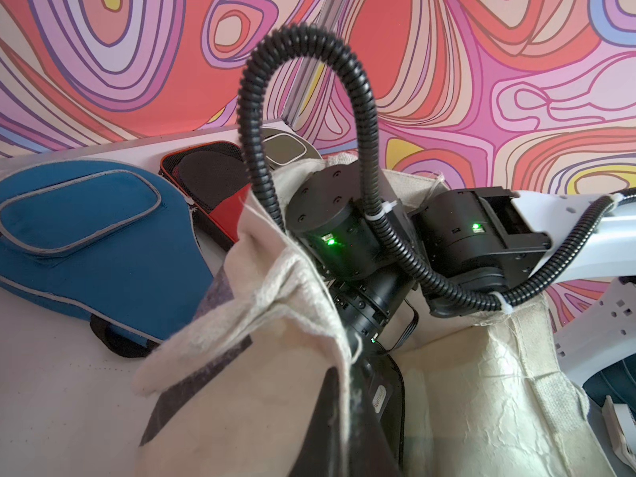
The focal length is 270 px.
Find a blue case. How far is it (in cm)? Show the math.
Location: (75, 232)
Opposite edges: (51, 309), (133, 166)
Span in pixels = √((133 − 51)² + (309 − 166)²) = 165 px
True span ≈ 19.8 cm
Distance from the camera = focal length × true span ÷ span in pixels = 270 × 19.8 ÷ 165 = 32.4 cm
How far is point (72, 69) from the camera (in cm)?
36.2
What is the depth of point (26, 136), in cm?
36.4
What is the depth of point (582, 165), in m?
0.549
